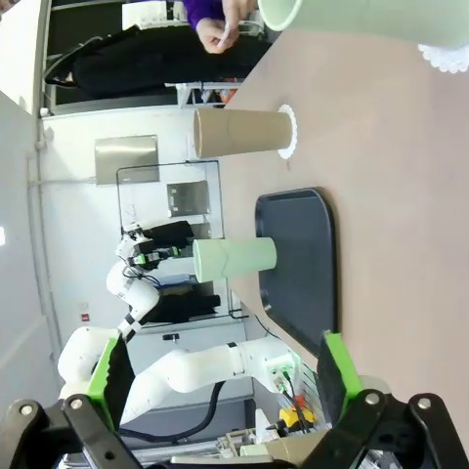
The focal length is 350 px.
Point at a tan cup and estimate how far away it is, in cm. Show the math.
Location: (225, 132)
Opposite edges: (242, 110), (242, 152)
Span in pixels = 152 - 110 = 42 px
Actual span: about 7.0 cm
Depth = focal length * actual span / span in pixels = 350 * 7.0 / 42 = 58.3 cm
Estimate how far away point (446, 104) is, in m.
0.24
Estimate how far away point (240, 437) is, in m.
3.38
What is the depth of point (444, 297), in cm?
27.2
